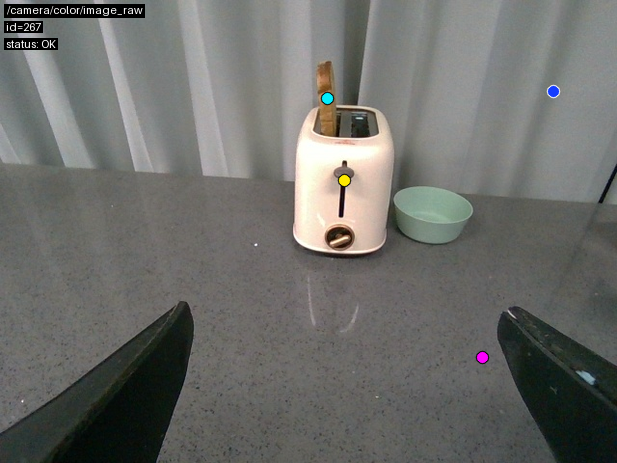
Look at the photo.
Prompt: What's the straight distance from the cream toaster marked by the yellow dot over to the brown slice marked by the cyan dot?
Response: Roughly 11.9cm.

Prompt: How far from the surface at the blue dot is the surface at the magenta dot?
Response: Roughly 49.5cm.

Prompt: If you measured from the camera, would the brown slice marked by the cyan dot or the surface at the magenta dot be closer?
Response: The surface at the magenta dot.

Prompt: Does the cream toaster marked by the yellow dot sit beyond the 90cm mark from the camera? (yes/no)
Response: No.

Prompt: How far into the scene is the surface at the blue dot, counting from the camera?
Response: Roughly 63.8cm.

